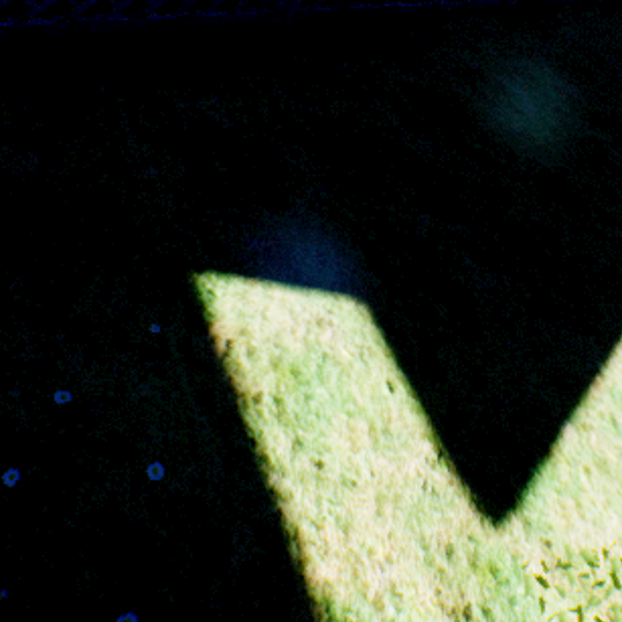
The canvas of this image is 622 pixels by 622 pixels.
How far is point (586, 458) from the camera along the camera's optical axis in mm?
4253

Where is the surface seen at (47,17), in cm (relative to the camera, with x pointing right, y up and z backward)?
(-179, 204, -456)

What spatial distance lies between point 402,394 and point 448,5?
635cm

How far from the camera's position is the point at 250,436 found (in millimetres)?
3487

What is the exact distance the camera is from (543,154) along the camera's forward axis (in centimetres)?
669

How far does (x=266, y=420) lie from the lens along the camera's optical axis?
3.57 m

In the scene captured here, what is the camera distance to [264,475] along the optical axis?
3400 millimetres

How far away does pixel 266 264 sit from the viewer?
165 inches

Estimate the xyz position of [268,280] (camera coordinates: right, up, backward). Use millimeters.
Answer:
(-234, 212, -4110)

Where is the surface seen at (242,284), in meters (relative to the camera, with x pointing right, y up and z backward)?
(-0.38, 0.18, -4.02)

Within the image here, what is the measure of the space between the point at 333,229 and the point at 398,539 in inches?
81.0

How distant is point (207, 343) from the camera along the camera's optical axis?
12.1 ft

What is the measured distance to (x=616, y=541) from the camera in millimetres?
3955

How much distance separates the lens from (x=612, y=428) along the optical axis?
4.52 m
